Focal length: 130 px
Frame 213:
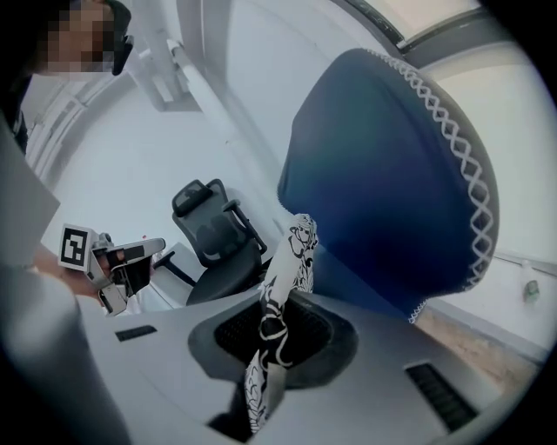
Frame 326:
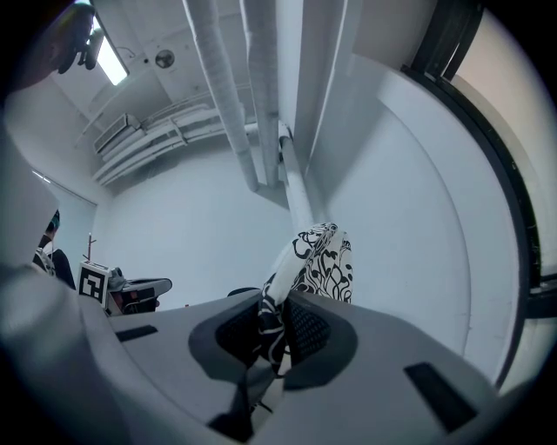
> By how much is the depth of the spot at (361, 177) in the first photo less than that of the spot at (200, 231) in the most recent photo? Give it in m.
1.003 metres.
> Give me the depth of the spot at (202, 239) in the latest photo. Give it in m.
1.120 metres.
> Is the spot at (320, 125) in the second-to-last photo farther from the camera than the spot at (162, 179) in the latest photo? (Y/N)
N.
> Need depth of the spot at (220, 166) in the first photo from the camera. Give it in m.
1.015 metres.
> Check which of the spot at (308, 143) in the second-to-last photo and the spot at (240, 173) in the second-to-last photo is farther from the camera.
The spot at (240, 173) in the second-to-last photo.
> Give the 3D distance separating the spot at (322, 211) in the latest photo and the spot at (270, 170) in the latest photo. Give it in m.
0.524 metres.
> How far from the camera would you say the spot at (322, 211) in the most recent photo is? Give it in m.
0.877 metres.
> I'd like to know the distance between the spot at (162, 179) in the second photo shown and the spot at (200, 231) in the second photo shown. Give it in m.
1.047 metres.
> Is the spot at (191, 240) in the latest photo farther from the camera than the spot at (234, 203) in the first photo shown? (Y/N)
Y.
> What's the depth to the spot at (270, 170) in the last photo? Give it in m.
1.028 metres.
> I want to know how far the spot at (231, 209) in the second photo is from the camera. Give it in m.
1.206 metres.
